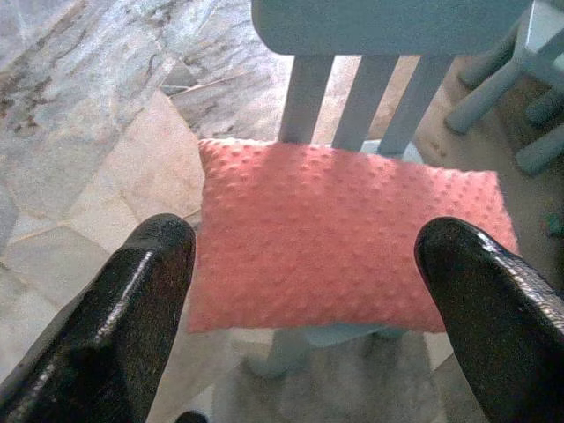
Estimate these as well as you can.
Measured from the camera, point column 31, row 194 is twenty-eight inches away.
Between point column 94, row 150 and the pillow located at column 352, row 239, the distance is twenty-six inches.
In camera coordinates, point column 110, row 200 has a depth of twenty-nine inches.
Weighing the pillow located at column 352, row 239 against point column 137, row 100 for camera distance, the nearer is the pillow located at column 352, row 239.
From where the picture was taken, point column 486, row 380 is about three inches away.
